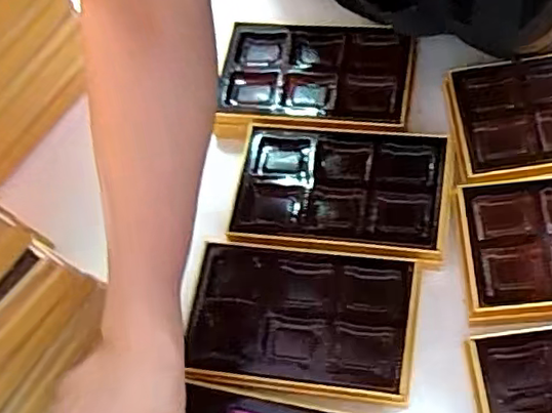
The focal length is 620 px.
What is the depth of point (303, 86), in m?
0.51
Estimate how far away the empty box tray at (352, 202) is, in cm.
48.2
